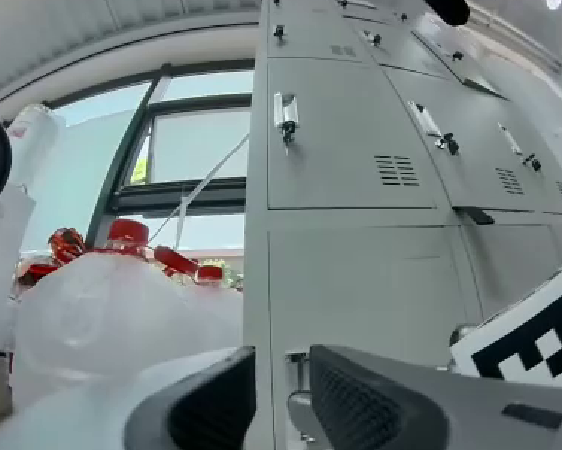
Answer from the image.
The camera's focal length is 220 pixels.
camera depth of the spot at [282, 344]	22.3 cm.
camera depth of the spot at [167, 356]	20.6 cm.
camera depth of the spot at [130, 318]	19.7 cm.
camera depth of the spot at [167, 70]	168.1 cm.
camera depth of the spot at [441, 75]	50.6 cm.
